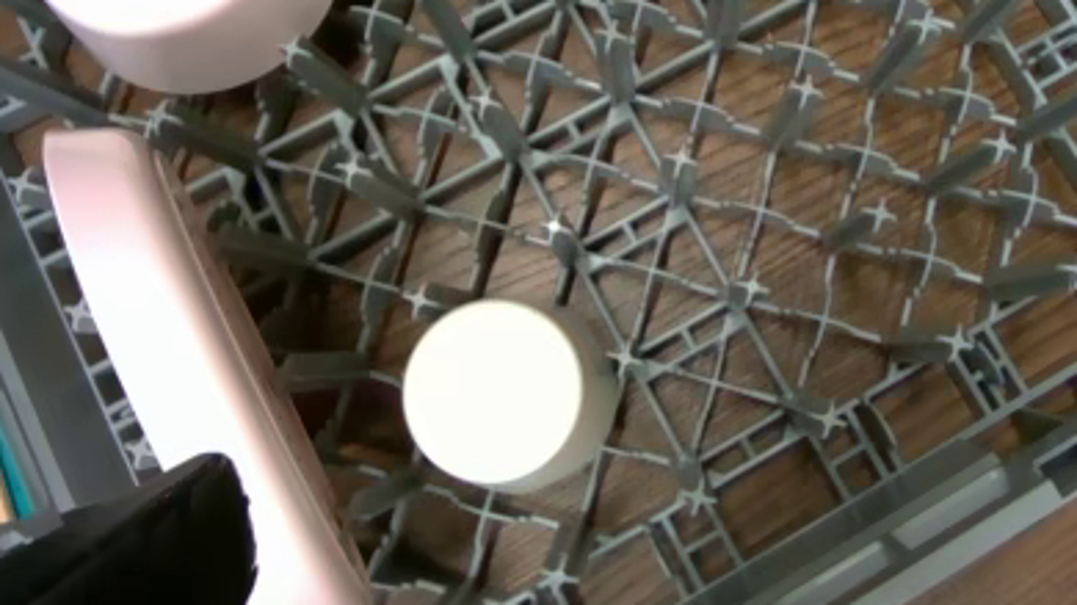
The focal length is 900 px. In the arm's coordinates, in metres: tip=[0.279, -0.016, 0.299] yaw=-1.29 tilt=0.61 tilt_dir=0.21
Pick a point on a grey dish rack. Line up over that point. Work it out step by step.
Grey dish rack: at (639, 17)
Going straight down, the gripper lands at: (640, 384)
Error right in the picture ≈ -0.003 m
Error up in the picture ≈ 0.161 m
Picture right, in the arm's axes = (cos(yaw), sin(yaw)) = (cos(-1.29), sin(-1.29)) = (0.277, -0.961)
Picture up, in the arm's axes = (-sin(yaw), cos(yaw)) = (0.961, 0.277)
Move = error right * picture right + error up * picture up = -0.003 * (0.277, -0.961) + 0.161 * (0.961, 0.277) = (0.154, 0.047) m
Goal = tip + move = (0.279, -0.016) + (0.154, 0.047) = (0.433, 0.031) m
Length of the move = sqrt(0.154^2 + 0.047^2) = 0.161 m
Lined up already (within 0.02 m)? 0.161 >= 0.02, so no
